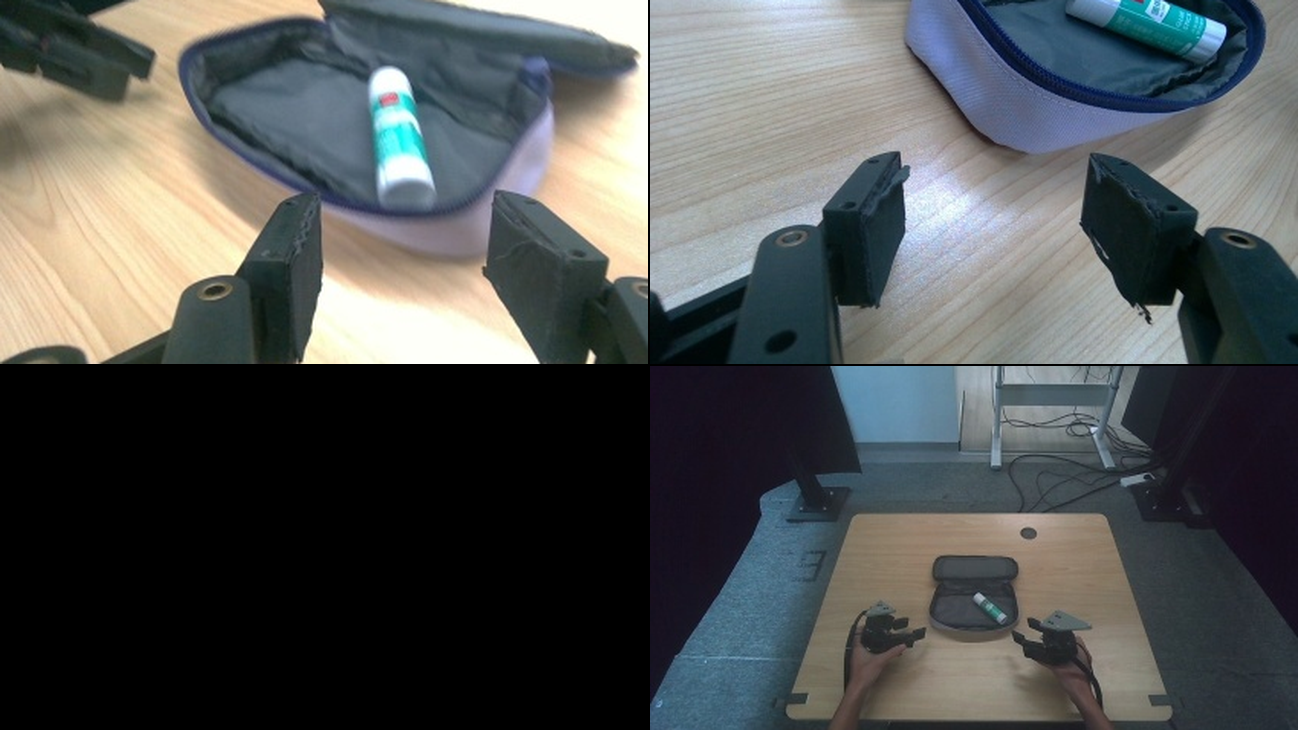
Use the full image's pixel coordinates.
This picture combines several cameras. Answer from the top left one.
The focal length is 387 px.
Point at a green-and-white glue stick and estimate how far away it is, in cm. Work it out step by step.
Pixel: (401, 135)
Endpoints: (371, 141), (421, 137)
Span in the image = √((421 - 371)² + (141 - 137)²) = 50 px
Actual span ≈ 2.5 cm
Distance from the camera = focal length × actual span / span in the image = 387 × 2.5 / 50 = 19.4 cm
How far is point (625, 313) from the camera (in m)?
0.06
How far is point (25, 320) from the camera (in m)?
0.17
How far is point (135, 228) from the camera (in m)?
0.21
